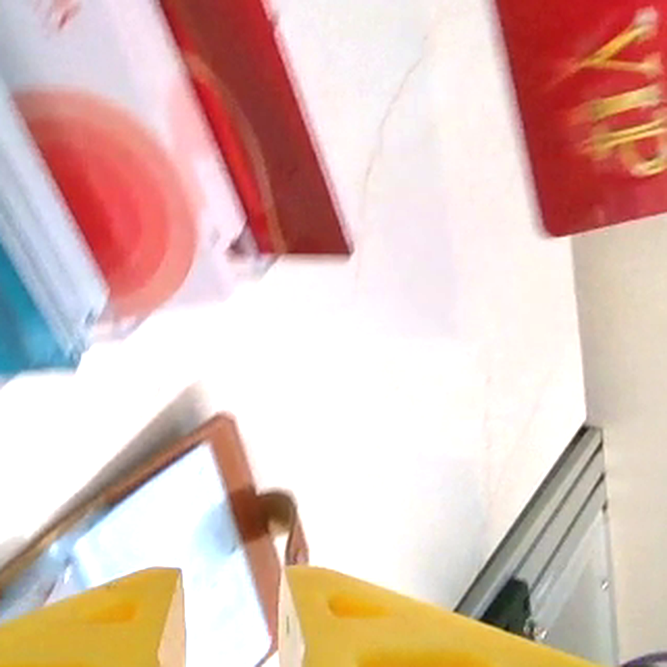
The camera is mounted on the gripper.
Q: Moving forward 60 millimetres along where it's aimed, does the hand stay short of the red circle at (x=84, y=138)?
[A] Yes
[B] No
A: A
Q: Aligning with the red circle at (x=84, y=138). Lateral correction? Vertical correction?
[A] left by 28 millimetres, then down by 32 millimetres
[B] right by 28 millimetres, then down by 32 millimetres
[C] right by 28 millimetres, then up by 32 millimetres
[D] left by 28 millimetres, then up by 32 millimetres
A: D
